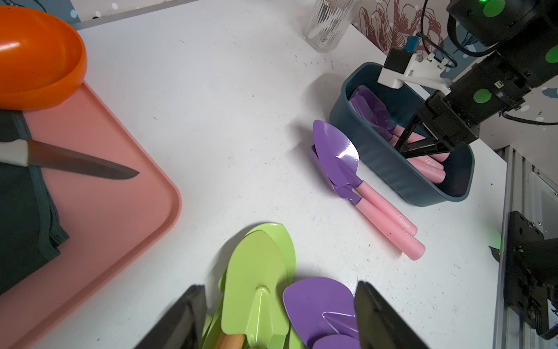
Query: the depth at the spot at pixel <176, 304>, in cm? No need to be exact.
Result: 8 centimetres from the camera.
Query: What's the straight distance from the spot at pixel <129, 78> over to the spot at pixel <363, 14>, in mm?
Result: Straight line: 618 millimetres.
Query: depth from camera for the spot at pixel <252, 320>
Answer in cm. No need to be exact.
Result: Depth: 21 centimetres.
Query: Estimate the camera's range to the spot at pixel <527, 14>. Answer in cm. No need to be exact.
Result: Roughly 18 centimetres from the viewpoint.
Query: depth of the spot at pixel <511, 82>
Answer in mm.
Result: It's 222 millimetres away.
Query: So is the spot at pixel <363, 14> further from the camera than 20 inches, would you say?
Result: Yes.
